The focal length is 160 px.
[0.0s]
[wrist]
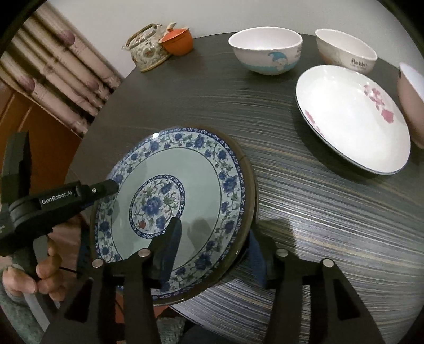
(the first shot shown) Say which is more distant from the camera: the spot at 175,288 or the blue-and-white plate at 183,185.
blue-and-white plate at 183,185
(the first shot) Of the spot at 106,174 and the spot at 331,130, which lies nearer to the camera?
spot at 331,130
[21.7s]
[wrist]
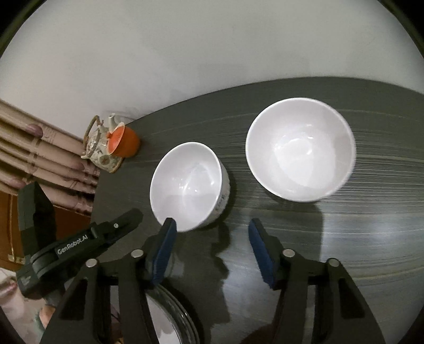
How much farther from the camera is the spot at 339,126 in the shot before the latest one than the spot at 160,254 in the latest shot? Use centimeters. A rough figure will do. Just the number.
6
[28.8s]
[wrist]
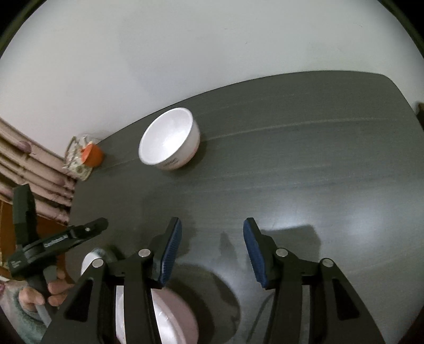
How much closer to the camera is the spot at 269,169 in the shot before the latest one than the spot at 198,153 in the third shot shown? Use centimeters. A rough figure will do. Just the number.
11
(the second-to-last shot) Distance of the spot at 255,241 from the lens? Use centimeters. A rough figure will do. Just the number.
10
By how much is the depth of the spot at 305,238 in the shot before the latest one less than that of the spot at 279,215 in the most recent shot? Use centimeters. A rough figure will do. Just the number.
3
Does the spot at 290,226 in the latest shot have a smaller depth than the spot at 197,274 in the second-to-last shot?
yes
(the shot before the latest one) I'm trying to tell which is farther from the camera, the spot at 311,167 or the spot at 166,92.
spot at 166,92
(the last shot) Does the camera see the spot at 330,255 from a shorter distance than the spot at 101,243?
yes
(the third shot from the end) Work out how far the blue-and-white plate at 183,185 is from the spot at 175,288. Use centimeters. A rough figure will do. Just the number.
10
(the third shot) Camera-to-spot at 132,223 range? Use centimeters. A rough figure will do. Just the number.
29
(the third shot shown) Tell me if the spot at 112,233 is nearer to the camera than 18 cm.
no
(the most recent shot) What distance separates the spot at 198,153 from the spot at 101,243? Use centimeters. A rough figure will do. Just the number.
33
